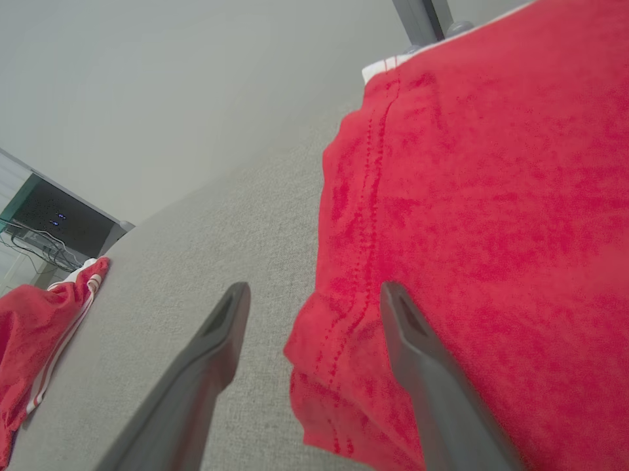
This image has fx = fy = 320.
Input: What distance is the surface at 92,59 from the camera at? Answer in inches. Number only.
Output: 23.8
Input: Q: distance between the surface at 198,277 and the surface at 124,407? Answer in inches. Number only.
Output: 3.8
Input: Looking at this photo, would you say the surface at 198,277 is nearer to the camera than the surface at 209,68? Yes or no?
Output: Yes
